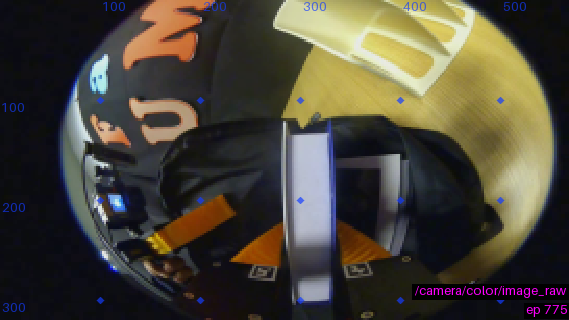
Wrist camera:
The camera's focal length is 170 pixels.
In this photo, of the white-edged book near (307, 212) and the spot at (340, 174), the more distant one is the spot at (340, 174).
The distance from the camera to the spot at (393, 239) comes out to 15.5 cm.
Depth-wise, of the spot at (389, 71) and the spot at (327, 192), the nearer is the spot at (327, 192).
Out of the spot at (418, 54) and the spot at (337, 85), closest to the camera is the spot at (418, 54).
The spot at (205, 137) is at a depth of 14.7 cm.
